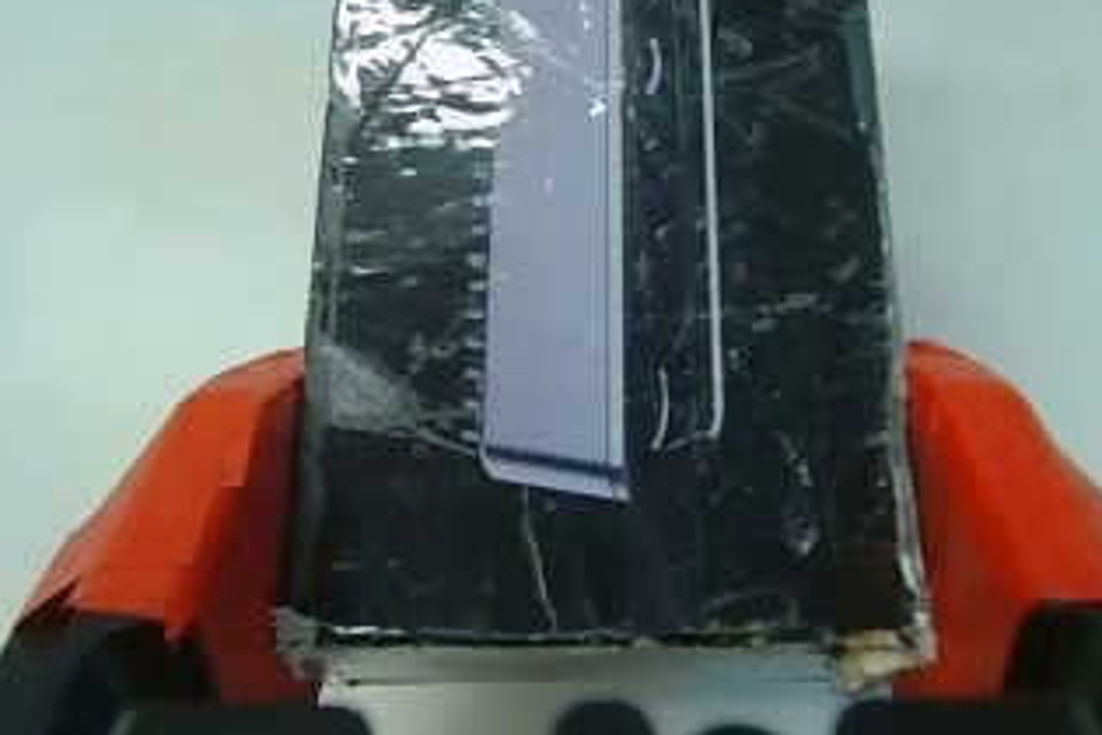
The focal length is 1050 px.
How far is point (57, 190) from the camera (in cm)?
16.5
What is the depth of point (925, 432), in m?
0.11
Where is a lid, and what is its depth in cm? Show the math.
Location: (599, 190)
Edge pixels: (323, 165), (882, 173)
Span in the image = √((882 − 323)² + (173 − 165)²) = 559 px
Physical span ≈ 5.9 cm
Distance = focal length × physical span ÷ span in the image = 1050 × 5.9 ÷ 559 = 11.1 cm
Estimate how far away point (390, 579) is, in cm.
9.9
